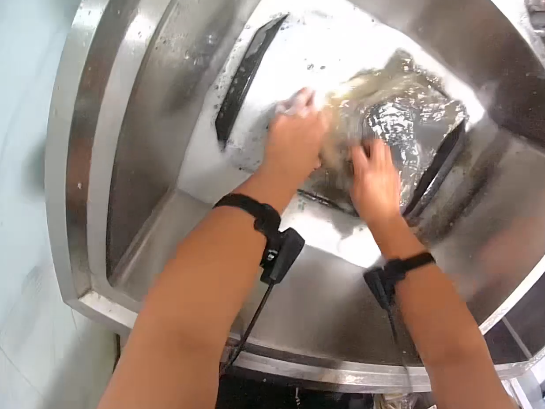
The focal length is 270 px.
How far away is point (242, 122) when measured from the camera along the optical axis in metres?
0.43

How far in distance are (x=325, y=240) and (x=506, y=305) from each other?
0.36 m

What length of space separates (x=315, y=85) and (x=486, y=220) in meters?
0.47

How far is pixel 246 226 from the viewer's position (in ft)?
0.91

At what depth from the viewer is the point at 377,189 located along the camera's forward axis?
1.281 ft

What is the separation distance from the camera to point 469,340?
20.9cm

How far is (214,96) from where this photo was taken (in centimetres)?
40.8

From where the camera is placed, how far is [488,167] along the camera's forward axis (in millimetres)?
415

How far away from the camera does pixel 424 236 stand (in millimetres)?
522

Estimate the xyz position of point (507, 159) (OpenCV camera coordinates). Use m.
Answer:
(0.471, -0.098, 0.396)

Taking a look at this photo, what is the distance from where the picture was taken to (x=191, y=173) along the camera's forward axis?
0.45 m

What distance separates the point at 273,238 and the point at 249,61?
265 millimetres

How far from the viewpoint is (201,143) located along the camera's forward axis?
43.6cm

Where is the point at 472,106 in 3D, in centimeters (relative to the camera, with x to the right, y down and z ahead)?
(35.6, -18.8, 37.6)

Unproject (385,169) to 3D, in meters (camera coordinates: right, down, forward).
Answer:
(0.175, -0.055, 0.394)

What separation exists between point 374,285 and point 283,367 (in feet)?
0.63
